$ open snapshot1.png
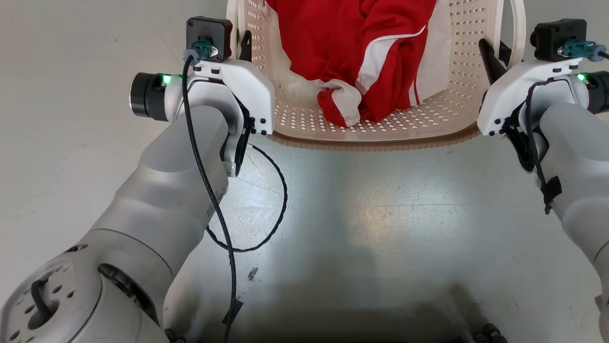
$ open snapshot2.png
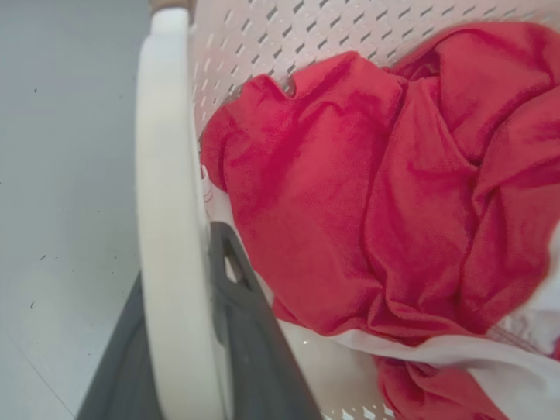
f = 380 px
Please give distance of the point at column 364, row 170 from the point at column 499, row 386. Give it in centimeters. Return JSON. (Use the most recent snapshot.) {"estimate_cm": 10.8}
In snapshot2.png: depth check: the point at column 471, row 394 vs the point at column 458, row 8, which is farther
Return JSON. {"estimate": "point at column 458, row 8"}
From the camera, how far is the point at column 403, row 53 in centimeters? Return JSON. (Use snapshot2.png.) {"estimate_cm": 21.8}
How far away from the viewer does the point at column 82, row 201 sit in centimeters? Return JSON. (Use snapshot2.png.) {"estimate_cm": 20.0}
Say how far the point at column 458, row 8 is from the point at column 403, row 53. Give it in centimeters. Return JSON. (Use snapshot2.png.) {"estimate_cm": 3.2}
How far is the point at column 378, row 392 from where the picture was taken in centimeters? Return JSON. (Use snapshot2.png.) {"estimate_cm": 19.9}
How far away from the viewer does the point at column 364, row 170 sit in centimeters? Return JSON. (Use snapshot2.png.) {"estimate_cm": 21.0}
